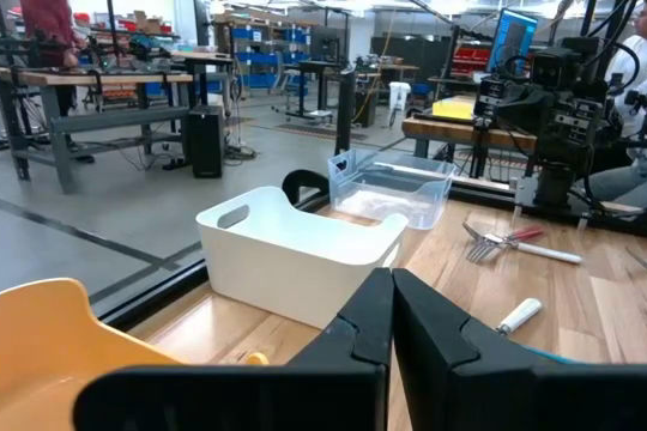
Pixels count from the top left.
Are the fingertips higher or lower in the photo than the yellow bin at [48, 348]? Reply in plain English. The fingertips are higher in the photo.
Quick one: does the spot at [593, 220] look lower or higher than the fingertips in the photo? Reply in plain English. The spot at [593, 220] is higher in the photo.
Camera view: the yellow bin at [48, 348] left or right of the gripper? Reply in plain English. The lateral correction needed for the yellow bin at [48, 348] is to the left.
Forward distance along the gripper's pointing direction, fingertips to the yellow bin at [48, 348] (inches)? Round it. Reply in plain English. For the fingertips to be even with the yellow bin at [48, 348], the arm must advance 5in.
